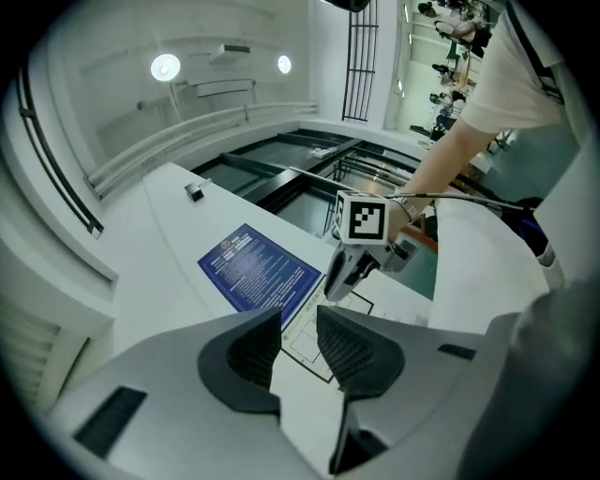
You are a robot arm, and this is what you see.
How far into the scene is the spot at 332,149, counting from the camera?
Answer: 2.23 m
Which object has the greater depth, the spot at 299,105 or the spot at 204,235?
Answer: The spot at 299,105
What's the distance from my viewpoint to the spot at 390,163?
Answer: 2.29 m
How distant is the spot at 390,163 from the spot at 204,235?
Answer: 3.13 m
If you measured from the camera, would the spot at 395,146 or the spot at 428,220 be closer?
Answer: The spot at 428,220
